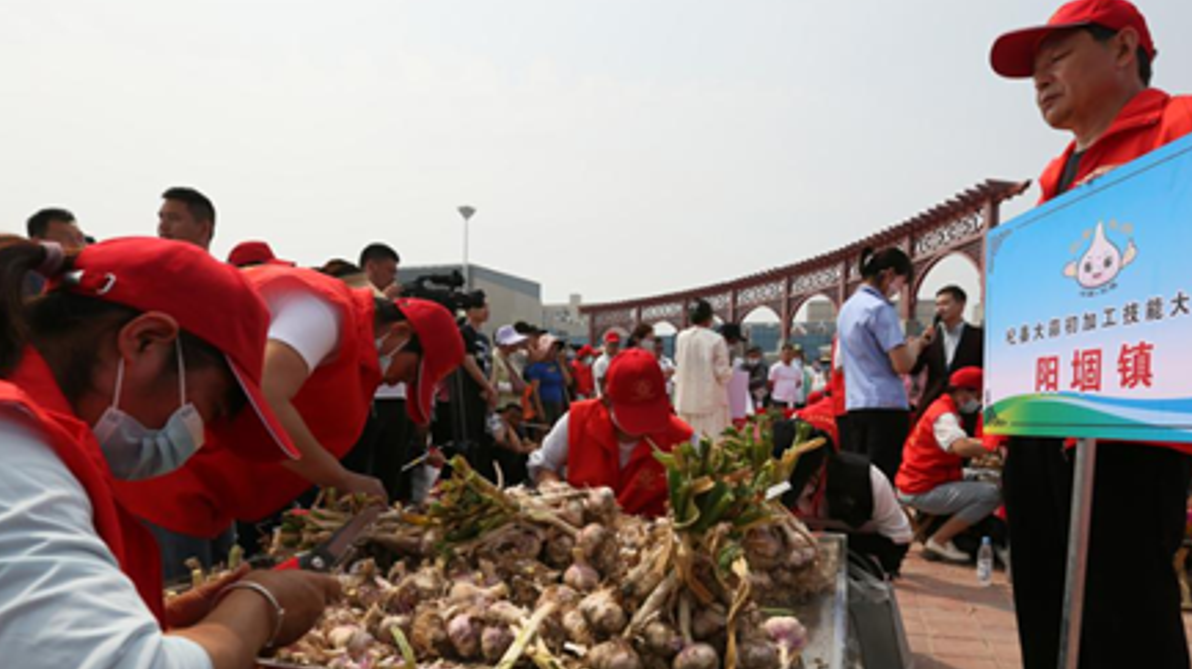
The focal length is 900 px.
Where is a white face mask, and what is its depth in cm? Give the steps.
Position in the image: (150, 444)
Endpoints: (108, 461), (194, 408)
Apparent size = √((194 − 108)² + (461 − 408)²) = 101 px
Actual size ≈ 11.5 cm
Distance = focal length × actual size ÷ apparent size = 900 × 11.5 ÷ 101 = 102.5 cm
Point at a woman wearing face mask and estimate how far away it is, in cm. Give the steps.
Position in the image: (309, 400)
Endpoints: (166, 568), (428, 301)
Apparent size = √((428 − 166)² + (568 − 301)²) = 374 px
Actual size ≈ 71.5 cm
Distance = focal length × actual size ÷ apparent size = 900 × 71.5 ÷ 374 = 172.1 cm
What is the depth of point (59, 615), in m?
0.742
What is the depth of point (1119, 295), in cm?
126.4
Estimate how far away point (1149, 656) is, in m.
1.517
